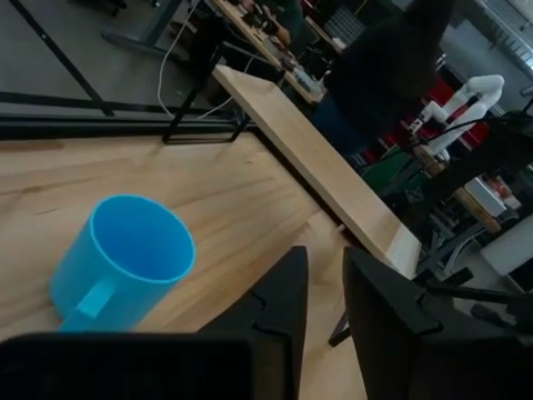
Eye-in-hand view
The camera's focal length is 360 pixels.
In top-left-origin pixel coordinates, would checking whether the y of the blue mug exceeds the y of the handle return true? no
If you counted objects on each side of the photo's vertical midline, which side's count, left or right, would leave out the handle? right
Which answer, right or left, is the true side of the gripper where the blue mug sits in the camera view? left
